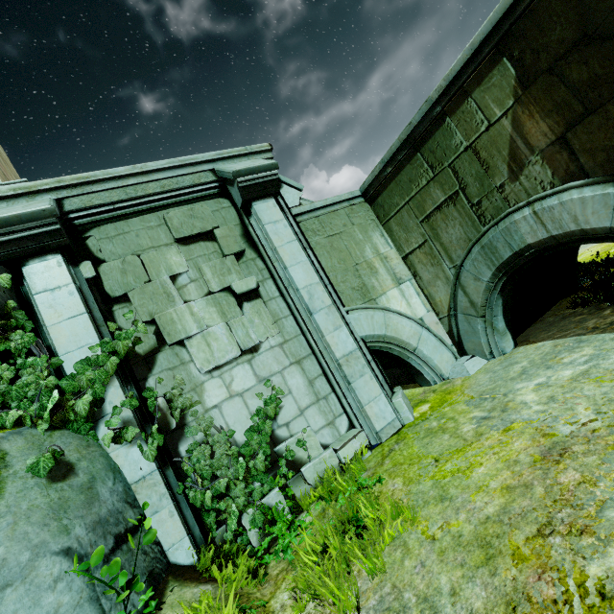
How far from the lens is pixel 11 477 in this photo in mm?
2924

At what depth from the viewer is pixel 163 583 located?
11.1 feet

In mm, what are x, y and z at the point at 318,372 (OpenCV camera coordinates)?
(216, 1184, 5531)

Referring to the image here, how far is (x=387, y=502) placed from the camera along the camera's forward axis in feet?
11.3

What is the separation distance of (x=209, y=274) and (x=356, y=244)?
349 centimetres

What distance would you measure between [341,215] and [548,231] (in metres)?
3.98

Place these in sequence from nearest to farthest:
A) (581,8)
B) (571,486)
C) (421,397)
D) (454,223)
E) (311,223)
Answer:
(571,486) < (581,8) < (454,223) < (421,397) < (311,223)

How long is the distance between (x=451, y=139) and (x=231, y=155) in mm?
4055

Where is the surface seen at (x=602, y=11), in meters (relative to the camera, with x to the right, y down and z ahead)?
(3.33, -3.33, 3.46)

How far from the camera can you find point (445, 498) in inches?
126

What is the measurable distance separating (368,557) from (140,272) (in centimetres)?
488

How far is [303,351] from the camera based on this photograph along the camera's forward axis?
5.55 metres

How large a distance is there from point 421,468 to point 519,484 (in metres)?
1.26

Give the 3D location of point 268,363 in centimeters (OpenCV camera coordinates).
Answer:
(-66, 96, 525)

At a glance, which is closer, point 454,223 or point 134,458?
point 134,458

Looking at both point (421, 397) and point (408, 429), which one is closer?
point (408, 429)

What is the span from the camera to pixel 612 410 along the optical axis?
124 inches

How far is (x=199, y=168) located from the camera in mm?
5688

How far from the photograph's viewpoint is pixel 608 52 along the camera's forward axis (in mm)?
3621

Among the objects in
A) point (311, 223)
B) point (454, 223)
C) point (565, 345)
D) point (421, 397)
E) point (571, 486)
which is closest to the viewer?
point (571, 486)

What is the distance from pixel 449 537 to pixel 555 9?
616 cm

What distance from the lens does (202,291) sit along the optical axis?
5254 mm
